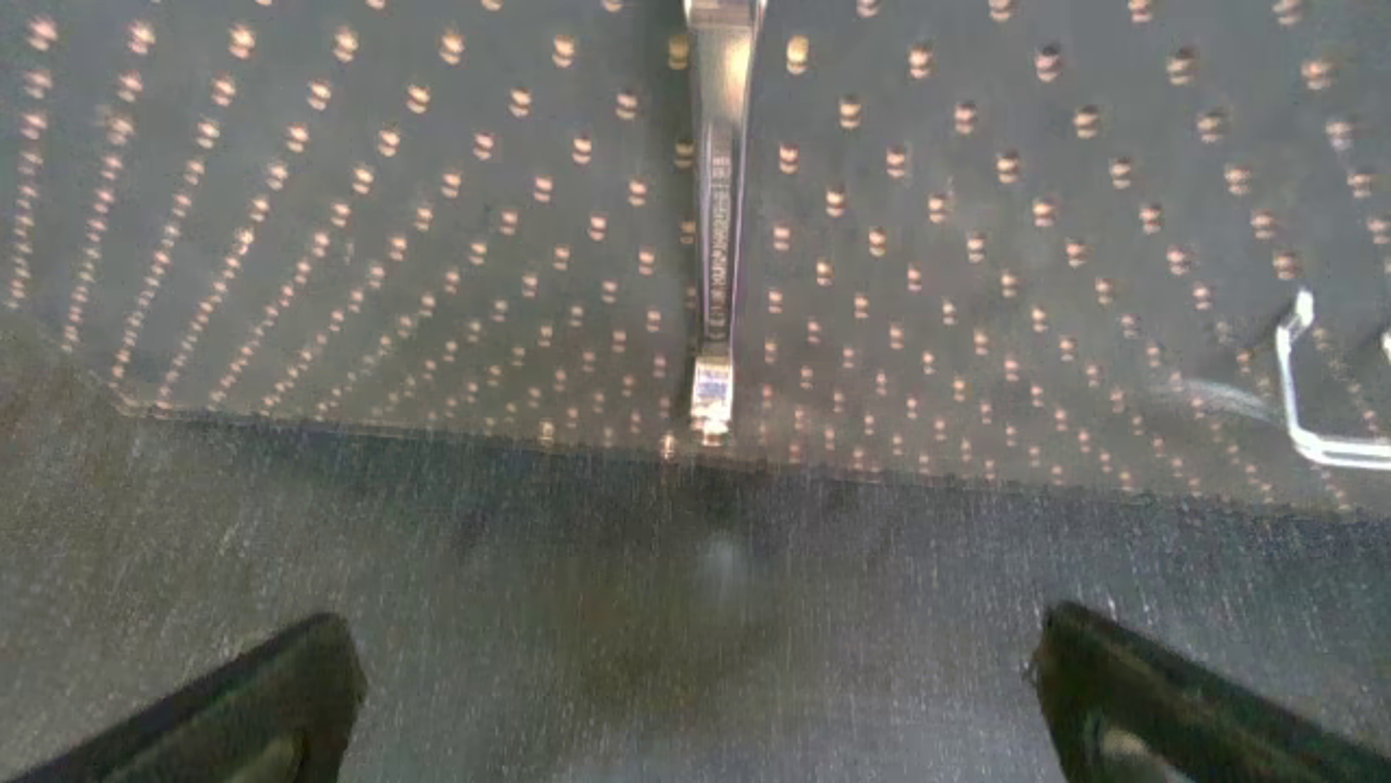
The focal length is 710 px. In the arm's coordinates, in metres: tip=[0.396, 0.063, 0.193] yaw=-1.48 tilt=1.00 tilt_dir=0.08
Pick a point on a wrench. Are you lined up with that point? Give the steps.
Wrench: pixel (718, 196)
Going straight down, the gripper lands at: (697, 746)
Offset right in the picture ~ 0.003 m
Offset up in the picture ~ 0.120 m
Picture right, in the arm's axes = (cos(yaw), sin(yaw)) = (cos(-1.48), sin(-1.48)) = (0.091, -0.996)
Picture up, in the arm's axes = (-sin(yaw), cos(yaw)) = (0.996, 0.091)
Move = offset right * picture right + offset up * picture up = 0.003 * (0.091, -0.996) + 0.120 * (0.996, 0.091) = (0.120, 0.008) m
Target = tip + move = (0.396, 0.063) + (0.120, 0.008) = (0.516, 0.071) m
Length of the move = sqrt(0.120**2 + 0.008**2) = 0.120 m
Lined up (within 0.02 m)? 0.120 >= 0.02, so no
